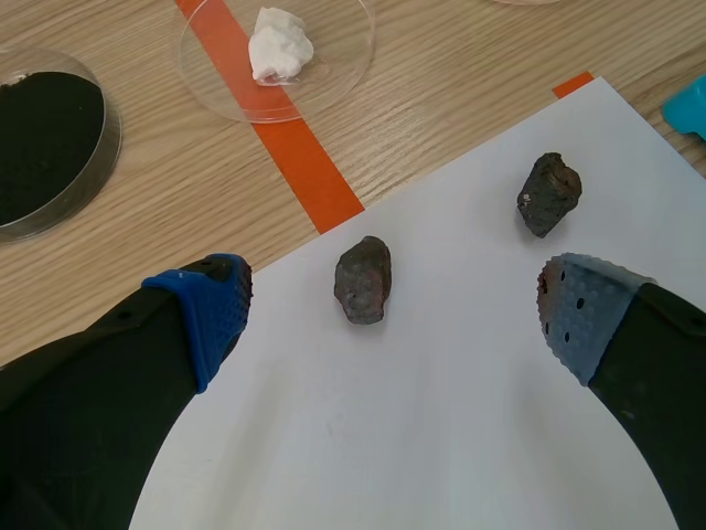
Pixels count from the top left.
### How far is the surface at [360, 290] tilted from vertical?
44 degrees

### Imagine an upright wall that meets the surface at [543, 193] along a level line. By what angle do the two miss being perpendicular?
59 degrees

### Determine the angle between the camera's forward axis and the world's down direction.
20 degrees

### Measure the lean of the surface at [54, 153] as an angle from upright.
80 degrees

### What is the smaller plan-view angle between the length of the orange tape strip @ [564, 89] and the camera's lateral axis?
29 degrees

